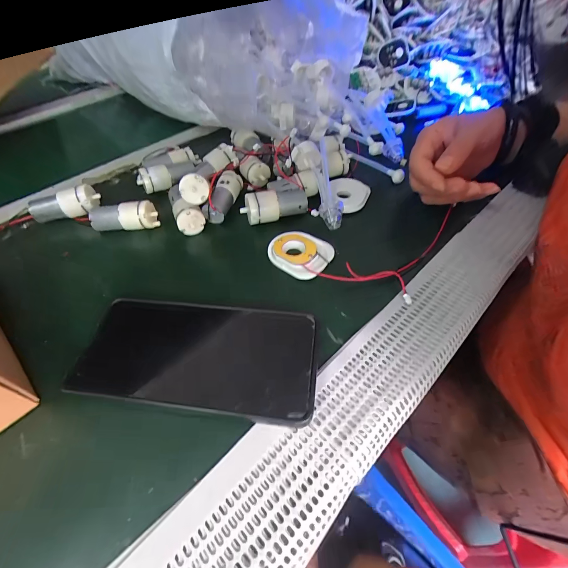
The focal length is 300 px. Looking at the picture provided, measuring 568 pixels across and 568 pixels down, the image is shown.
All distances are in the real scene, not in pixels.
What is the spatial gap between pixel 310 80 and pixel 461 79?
30.9cm

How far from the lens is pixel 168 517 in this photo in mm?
156

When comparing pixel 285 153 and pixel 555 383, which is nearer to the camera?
pixel 555 383

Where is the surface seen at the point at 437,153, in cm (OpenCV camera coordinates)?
(14.9, -12.7, 29.1)

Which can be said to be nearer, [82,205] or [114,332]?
[114,332]

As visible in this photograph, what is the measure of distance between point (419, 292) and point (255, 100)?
0.950 feet

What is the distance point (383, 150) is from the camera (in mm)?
375

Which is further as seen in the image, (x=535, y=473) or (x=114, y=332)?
(x=535, y=473)

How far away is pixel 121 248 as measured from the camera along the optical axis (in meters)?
0.309

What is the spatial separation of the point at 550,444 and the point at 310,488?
28.0 cm

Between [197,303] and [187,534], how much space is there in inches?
5.44

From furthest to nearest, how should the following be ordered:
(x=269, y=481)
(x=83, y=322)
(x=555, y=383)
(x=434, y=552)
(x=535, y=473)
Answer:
(x=434, y=552)
(x=535, y=473)
(x=83, y=322)
(x=555, y=383)
(x=269, y=481)

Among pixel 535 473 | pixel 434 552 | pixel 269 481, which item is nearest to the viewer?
pixel 269 481

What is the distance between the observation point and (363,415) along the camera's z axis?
182 millimetres

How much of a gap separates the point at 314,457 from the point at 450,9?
837 mm

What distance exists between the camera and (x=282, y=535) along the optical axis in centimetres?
14.9

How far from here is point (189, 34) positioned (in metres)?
0.342

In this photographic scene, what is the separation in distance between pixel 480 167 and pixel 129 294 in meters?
0.369

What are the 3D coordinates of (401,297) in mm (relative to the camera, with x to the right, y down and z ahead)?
(94, 11, 240)

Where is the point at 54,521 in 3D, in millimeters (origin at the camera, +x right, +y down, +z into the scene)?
(-124, 128, 161)

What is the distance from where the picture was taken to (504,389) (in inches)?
12.67

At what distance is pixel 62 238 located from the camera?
330 millimetres

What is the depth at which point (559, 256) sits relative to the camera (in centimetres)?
25.3
